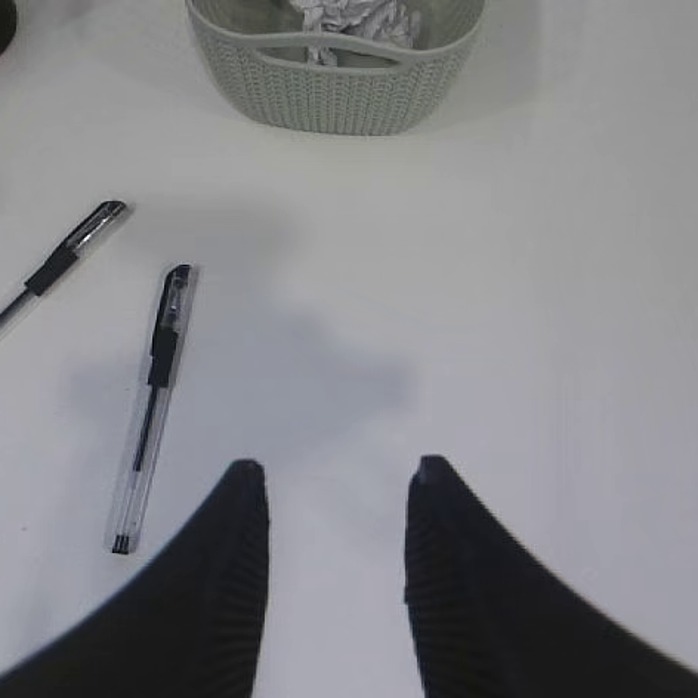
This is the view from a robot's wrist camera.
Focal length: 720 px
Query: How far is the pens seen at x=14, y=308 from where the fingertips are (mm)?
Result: ~316 mm.
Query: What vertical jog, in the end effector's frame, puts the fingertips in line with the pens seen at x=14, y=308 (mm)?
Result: Down 77 mm.
